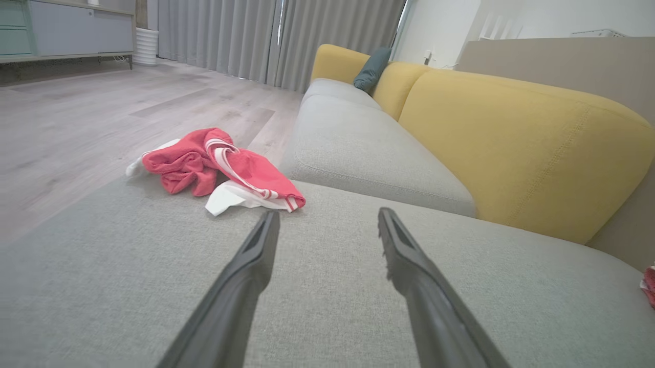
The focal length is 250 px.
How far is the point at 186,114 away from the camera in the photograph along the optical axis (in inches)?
65.91

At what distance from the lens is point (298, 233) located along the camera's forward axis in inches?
12.38

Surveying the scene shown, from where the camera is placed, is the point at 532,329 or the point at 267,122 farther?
the point at 267,122

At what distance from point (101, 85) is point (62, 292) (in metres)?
2.347

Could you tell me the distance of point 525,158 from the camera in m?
0.629

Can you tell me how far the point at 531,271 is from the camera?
0.360 metres

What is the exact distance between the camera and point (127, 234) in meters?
0.259

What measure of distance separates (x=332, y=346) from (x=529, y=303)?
0.258 metres

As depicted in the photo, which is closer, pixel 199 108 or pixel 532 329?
pixel 532 329

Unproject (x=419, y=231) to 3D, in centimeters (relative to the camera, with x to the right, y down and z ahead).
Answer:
(14.2, 5.7, 38.7)

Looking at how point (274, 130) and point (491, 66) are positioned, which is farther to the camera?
point (274, 130)

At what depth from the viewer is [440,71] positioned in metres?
1.315

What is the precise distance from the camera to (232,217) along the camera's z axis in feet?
1.036

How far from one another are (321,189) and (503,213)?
0.541 m

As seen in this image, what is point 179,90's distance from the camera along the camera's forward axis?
2.163 metres

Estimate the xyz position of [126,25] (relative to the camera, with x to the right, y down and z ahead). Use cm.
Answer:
(-184.0, -155.2, 216.9)

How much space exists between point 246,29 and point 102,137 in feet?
9.118

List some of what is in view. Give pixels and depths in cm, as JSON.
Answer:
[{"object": "yellow backrest", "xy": [511, 138], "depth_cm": 68.6}]
